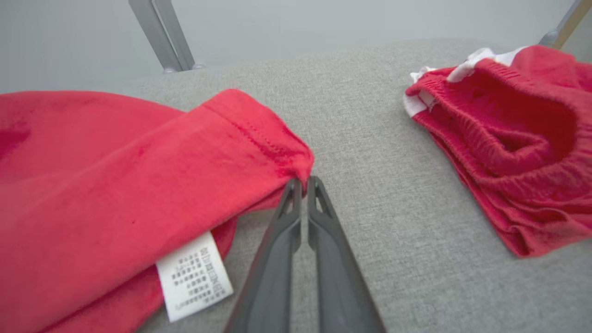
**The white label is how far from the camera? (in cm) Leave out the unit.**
9.2

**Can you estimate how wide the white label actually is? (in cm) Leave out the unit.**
2.6

